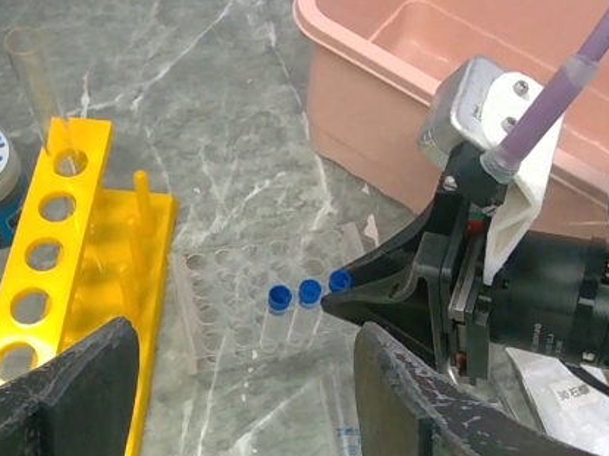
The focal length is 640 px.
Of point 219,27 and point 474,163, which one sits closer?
point 474,163

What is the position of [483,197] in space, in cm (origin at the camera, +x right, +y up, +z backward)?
(6.7, 1.1, -24.2)

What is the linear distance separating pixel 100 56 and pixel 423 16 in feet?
0.94

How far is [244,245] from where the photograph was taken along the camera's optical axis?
18.45 inches

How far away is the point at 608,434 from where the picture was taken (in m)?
0.42

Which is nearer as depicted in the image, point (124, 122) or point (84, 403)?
point (84, 403)

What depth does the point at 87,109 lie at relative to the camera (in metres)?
0.52

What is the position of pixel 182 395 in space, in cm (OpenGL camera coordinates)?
(-8.0, -10.9, -40.5)

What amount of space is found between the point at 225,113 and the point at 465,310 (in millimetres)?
329

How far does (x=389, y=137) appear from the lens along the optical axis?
0.43m

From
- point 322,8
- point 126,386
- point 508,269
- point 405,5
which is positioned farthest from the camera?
point 405,5

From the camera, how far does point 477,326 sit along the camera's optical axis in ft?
0.89

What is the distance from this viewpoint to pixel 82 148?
38.6 cm

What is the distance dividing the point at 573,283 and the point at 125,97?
0.40m

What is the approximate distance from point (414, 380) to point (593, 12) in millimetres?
478

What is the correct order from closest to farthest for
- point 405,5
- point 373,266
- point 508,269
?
point 508,269
point 373,266
point 405,5

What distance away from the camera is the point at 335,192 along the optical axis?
50.5 centimetres

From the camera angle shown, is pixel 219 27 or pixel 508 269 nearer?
pixel 508 269

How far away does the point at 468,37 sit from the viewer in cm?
56.9

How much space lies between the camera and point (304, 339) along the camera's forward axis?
427 mm

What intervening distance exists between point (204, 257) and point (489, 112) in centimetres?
27.2

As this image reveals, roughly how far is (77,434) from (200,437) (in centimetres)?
31.2

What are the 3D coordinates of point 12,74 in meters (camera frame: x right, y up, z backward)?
(-0.247, 0.130, -0.527)
